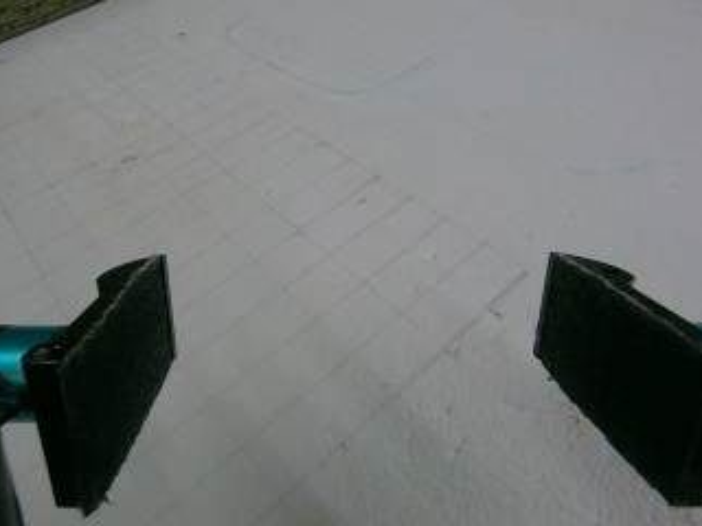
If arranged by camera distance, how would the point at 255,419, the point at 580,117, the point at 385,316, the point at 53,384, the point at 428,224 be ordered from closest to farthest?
the point at 53,384 → the point at 255,419 → the point at 385,316 → the point at 428,224 → the point at 580,117

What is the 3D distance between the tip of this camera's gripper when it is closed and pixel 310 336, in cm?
6.0

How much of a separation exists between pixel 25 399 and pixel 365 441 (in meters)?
0.101

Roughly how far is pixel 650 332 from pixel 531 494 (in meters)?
0.079

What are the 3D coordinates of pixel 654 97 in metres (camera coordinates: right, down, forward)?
(0.150, -0.083, 0.251)

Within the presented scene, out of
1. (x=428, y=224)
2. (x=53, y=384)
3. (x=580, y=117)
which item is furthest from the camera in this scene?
(x=580, y=117)

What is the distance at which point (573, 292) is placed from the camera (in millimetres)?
93

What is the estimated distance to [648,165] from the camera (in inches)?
8.63

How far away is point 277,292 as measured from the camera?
181 mm

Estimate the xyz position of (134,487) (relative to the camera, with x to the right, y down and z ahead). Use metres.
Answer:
(-0.064, 0.067, 0.136)

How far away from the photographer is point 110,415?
71 mm

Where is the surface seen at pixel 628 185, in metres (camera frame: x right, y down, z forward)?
(0.116, -0.033, 0.212)

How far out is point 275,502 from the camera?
13.3 cm

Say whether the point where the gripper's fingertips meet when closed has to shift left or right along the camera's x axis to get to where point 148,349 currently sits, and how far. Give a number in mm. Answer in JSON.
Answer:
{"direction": "left", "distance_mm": 36}

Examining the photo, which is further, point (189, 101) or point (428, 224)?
point (189, 101)

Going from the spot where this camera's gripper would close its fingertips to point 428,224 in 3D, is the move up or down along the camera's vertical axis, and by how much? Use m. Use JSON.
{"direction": "up", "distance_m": 0.022}

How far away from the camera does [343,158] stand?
23.1 centimetres

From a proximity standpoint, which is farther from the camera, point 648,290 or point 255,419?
point 648,290

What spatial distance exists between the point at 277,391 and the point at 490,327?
2.97 inches

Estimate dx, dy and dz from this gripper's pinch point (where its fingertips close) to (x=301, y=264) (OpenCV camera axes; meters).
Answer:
(-0.018, -0.006, 0.077)

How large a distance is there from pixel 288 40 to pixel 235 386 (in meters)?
0.249

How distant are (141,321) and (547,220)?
0.167 meters

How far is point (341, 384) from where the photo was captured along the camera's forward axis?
15.6 cm

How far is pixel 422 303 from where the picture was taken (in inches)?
6.94

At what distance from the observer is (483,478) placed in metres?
0.137

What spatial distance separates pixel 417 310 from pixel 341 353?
0.033 m

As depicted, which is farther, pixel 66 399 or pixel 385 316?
pixel 385 316
